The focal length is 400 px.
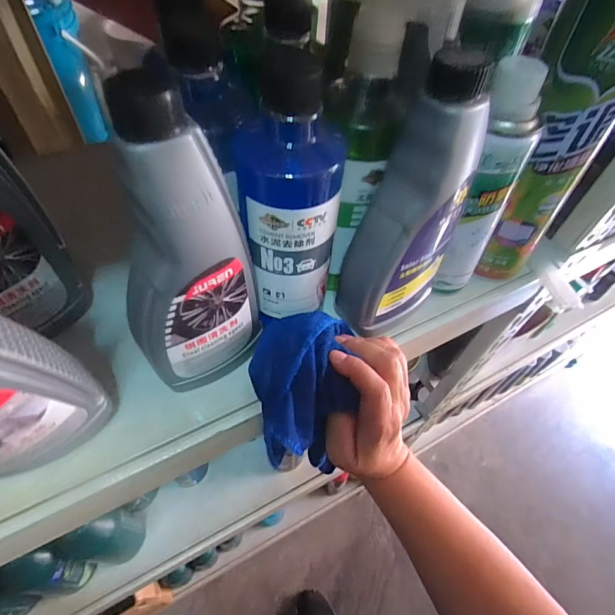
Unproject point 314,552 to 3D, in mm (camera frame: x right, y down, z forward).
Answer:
(20, 750, 1213)

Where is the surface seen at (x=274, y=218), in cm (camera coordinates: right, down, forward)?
(-1.9, -5.2, 23.1)

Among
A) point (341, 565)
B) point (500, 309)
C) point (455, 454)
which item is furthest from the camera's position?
point (455, 454)

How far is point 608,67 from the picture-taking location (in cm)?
23.0

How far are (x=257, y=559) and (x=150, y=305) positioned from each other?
1224 millimetres

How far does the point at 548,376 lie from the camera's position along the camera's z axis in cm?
148.6

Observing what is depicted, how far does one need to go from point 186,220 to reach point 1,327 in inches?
3.88

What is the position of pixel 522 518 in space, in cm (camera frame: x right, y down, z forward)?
(74.8, 73.5, 137.7)

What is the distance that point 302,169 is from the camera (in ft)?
0.742

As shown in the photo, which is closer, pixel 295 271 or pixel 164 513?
pixel 295 271

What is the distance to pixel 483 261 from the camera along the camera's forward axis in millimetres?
366

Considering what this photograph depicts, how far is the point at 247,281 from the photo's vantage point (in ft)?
0.849

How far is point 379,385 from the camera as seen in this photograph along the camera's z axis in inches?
10.53

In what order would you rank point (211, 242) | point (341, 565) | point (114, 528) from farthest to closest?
point (341, 565) > point (114, 528) > point (211, 242)

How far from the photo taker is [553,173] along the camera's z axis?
286 millimetres

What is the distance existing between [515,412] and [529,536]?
42.2 cm

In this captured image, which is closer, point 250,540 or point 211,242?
point 211,242

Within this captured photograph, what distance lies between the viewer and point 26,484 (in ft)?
0.871

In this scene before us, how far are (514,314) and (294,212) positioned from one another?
0.347 meters

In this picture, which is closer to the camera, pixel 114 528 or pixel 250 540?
pixel 114 528

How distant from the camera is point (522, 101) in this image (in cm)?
24.5

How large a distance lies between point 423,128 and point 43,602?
0.739 m

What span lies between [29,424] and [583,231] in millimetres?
444
